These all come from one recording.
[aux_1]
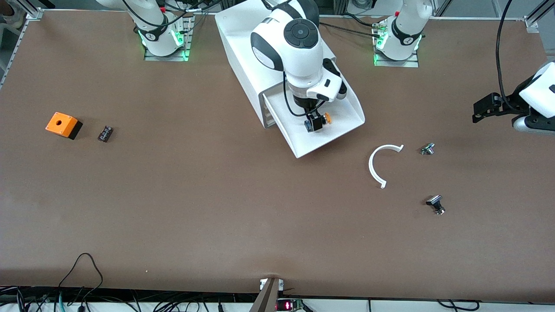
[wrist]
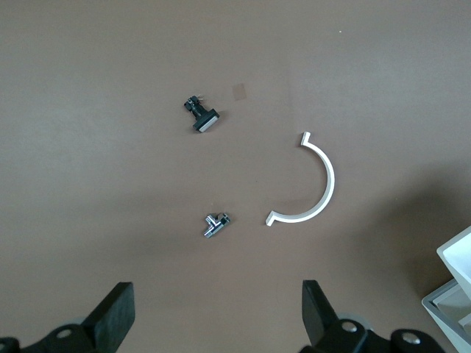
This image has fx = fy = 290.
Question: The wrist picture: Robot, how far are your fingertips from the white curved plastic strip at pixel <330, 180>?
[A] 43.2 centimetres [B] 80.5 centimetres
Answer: A

